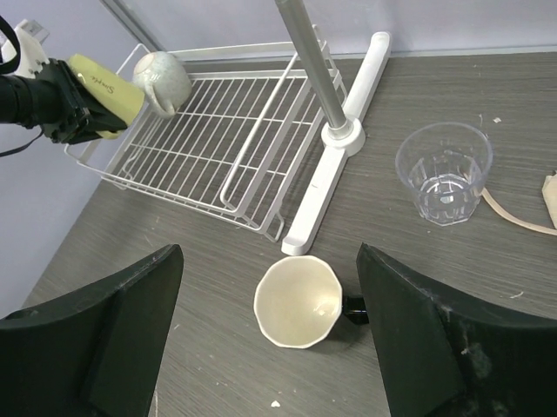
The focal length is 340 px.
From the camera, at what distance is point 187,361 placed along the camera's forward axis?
45.4 cm

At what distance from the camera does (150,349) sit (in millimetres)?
113

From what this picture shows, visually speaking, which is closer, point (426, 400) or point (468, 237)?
point (426, 400)

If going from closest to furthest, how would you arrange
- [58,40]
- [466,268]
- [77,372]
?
[77,372], [466,268], [58,40]

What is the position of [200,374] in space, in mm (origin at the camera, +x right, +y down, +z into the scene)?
(-94, 209, 437)

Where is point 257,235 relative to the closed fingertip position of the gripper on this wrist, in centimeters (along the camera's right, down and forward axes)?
(-2.2, 1.6, 34.4)

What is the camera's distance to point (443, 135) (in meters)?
0.35

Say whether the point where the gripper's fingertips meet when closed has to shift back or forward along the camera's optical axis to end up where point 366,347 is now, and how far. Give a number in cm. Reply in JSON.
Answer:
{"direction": "forward", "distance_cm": 21.2}

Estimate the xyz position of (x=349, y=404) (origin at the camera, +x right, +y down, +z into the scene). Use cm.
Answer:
(7.7, 19.6, 34.6)

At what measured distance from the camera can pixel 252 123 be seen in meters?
0.60

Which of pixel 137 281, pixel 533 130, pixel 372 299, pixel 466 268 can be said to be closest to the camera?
pixel 137 281

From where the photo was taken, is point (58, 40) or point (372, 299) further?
point (58, 40)

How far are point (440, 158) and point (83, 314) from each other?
383 millimetres

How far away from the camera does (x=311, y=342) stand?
271mm

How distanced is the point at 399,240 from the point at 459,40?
313mm

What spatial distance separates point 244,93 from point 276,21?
5.35 inches

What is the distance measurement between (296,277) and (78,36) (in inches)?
28.41

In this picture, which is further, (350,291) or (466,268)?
(350,291)

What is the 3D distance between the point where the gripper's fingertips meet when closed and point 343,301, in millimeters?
164

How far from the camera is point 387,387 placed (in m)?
0.11

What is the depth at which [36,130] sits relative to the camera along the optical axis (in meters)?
0.69

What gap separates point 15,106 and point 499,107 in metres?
0.58

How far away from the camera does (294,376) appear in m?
0.38

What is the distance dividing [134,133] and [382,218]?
57.1cm

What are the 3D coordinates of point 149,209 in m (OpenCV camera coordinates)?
(-0.231, -0.005, 0.633)

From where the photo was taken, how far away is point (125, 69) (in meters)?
0.80

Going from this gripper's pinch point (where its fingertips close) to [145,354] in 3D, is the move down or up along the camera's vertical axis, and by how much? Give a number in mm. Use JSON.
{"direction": "down", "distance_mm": 28}
